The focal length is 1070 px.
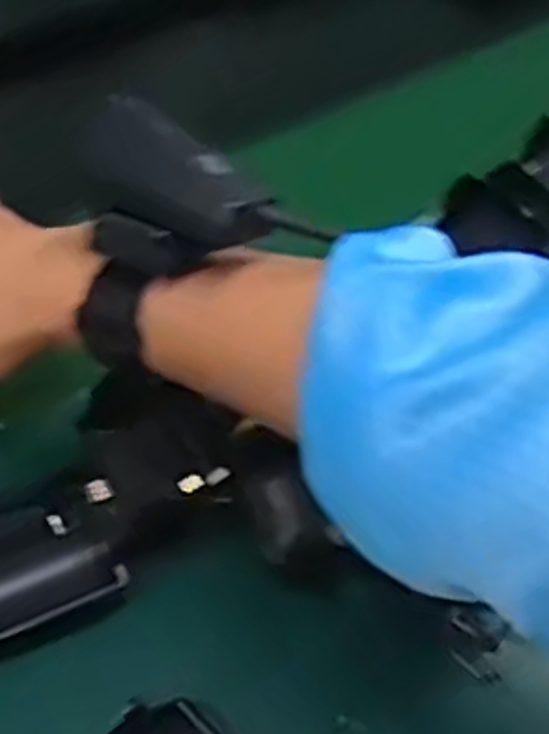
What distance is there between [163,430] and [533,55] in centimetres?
54.0

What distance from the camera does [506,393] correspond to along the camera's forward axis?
0.935 ft

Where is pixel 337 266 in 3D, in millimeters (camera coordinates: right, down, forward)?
(18, -30, 312)

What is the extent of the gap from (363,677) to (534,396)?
0.169 m

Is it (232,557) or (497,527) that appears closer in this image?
(497,527)

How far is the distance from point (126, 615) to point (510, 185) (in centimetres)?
31.7

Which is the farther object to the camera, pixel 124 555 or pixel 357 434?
pixel 124 555

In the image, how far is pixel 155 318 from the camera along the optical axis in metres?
0.361

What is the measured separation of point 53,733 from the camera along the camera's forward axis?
37.7cm

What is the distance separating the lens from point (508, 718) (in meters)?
0.404

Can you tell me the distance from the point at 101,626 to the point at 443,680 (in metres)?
0.129

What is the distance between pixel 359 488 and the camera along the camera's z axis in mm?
313

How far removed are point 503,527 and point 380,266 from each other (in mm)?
80

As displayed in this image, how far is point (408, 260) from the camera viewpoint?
12.26 inches

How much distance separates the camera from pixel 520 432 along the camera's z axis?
281mm

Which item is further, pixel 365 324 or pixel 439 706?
pixel 439 706

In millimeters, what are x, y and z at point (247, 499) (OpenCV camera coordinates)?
(-11, 53, 432)

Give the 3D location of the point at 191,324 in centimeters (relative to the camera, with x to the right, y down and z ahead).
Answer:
(-2.8, -1.5, 35.9)

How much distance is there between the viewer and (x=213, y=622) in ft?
1.330

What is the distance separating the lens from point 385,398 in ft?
0.980
